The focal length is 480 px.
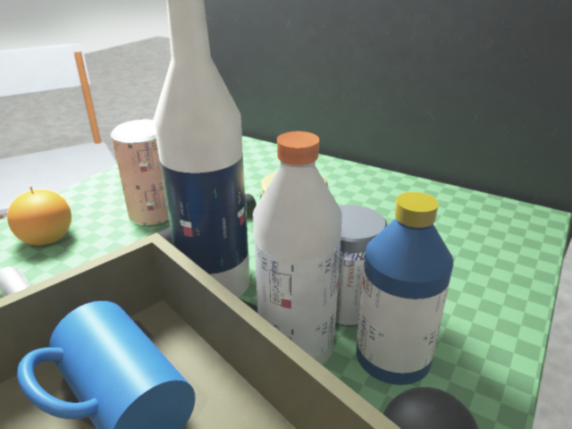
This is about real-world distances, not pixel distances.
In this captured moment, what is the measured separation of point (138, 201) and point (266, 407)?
0.320 m

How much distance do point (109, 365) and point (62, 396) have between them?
0.091 metres

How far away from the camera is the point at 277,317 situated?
385mm

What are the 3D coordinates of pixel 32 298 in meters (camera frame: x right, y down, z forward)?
(-0.208, 0.069, 0.392)

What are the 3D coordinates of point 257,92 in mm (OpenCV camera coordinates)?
(-49, -213, 832)

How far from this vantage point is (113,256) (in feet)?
1.418

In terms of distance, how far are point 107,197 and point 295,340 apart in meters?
0.411

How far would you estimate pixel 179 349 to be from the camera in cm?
43.2

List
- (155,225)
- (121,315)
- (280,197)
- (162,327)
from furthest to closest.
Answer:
(155,225), (162,327), (121,315), (280,197)

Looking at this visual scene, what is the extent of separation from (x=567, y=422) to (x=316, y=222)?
1407 mm

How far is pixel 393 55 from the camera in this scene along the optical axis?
67.9 centimetres

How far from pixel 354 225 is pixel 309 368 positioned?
14.7cm

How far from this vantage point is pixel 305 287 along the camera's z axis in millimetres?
364

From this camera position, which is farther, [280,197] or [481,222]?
[481,222]

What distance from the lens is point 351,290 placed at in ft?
1.417

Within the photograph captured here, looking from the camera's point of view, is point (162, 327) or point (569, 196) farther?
point (569, 196)

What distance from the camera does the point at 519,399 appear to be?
0.388 m

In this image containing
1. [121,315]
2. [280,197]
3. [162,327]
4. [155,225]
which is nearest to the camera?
[280,197]

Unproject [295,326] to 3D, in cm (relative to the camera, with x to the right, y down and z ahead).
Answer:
(0.8, 9.1, 38.5)

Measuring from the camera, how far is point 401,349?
1.246ft

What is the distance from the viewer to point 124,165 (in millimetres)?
571

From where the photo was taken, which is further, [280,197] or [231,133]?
[231,133]

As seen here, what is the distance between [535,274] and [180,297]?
38.3 centimetres
